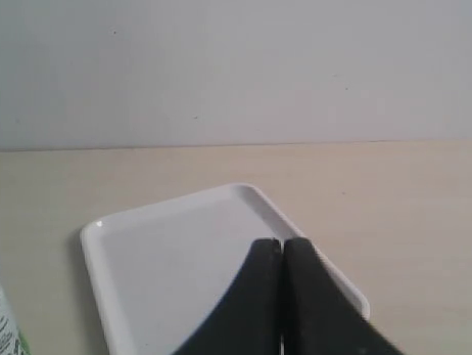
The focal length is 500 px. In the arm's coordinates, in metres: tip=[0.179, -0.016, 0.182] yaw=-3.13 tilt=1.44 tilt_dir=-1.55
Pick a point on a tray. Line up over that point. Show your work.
Tray: at (172, 283)
Going straight down, the gripper lands: below the image
Error right in the image ≈ -0.097 m
Error up in the image ≈ 0.240 m
Image right, in the arm's axes = (cos(yaw), sin(yaw)) = (cos(-3.13), sin(-3.13)) = (-1.000, -0.012)
Image up, in the arm's axes = (-sin(yaw), cos(yaw)) = (0.012, -1.000)
Move = error right × image right + error up × image up = -0.097 × (-1.000, -0.012) + 0.240 × (0.012, -1.000) = (0.100, -0.239) m
Goal = tip + move = (0.179, -0.016) + (0.100, -0.239) = (0.279, -0.255) m
Distance to move = √(0.100² + (-0.239)²) = 0.259 m
Lined up already (within 0.02 m)? 0.259 ≥ 0.02, so no
